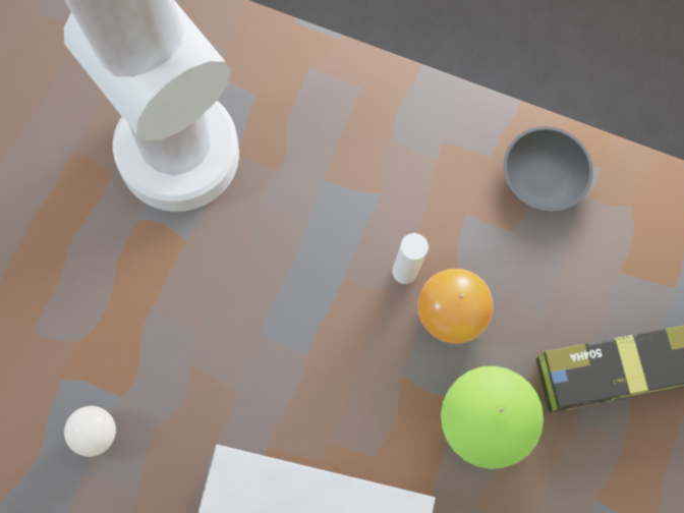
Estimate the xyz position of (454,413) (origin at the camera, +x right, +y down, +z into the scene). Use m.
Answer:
(0.088, 0.123, 0.774)

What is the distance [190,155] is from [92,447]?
248mm

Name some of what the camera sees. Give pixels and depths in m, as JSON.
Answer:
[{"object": "bowl", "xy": [548, 168], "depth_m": 0.894}, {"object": "box", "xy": [649, 362], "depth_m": 0.814}, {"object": "cylinder", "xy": [409, 258], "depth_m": 0.789}, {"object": "ball", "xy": [90, 431], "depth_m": 0.779}]

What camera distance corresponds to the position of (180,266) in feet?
2.822

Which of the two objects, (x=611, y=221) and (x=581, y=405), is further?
(x=611, y=221)

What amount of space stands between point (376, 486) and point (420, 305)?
15.5cm

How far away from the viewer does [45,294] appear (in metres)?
0.848

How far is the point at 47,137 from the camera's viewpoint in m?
0.888

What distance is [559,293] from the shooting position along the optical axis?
866mm

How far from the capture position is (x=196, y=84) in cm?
68.9

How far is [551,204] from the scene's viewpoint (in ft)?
2.888

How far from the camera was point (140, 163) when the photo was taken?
848 mm

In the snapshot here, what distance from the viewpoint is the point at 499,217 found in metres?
0.884

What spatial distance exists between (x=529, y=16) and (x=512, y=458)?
1.117 metres

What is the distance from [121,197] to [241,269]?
12.5 cm

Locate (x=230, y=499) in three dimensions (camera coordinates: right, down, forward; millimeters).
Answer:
(-84, 183, 744)

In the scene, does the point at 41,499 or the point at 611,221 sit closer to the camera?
the point at 41,499
